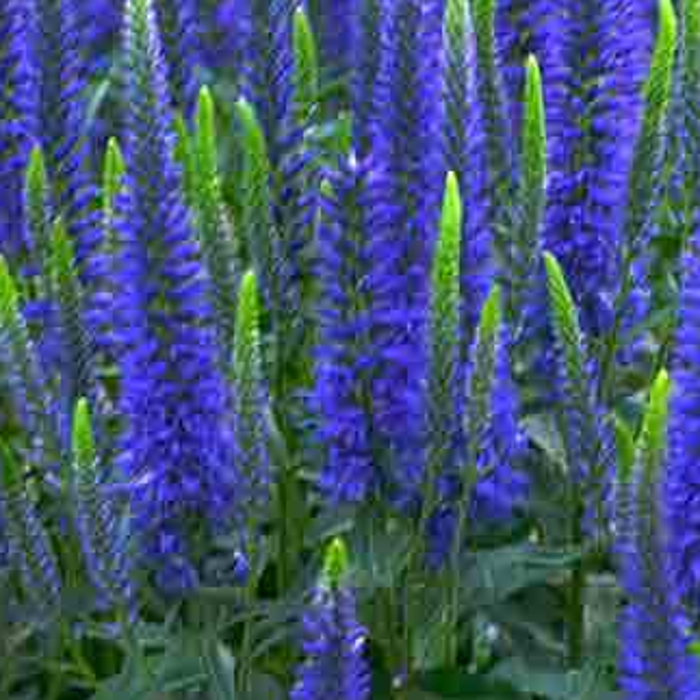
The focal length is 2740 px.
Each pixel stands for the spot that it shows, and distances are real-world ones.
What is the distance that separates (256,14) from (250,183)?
0.22 meters

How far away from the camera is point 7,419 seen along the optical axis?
3563 mm

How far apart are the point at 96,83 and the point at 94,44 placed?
3.5 inches

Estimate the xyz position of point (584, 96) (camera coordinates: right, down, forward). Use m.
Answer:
(0.24, -0.26, 2.81)

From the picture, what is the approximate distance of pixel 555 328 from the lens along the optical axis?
2655 millimetres

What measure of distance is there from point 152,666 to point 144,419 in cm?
33

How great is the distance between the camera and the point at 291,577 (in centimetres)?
290

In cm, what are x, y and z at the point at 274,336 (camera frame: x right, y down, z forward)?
(-8, -1, 279)

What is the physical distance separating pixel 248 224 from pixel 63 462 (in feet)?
1.05

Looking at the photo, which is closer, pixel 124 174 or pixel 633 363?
pixel 124 174

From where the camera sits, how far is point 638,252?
2.88m

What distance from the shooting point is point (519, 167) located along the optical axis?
2837mm

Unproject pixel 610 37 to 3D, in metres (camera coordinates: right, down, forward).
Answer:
(0.27, -0.32, 2.80)

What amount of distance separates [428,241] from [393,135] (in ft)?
0.36

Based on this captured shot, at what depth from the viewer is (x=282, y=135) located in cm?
285

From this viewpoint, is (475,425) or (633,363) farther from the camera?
(633,363)

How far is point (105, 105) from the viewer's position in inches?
137

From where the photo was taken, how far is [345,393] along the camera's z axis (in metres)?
2.66

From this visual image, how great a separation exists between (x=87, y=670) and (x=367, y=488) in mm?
330

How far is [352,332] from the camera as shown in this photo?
2.65 metres
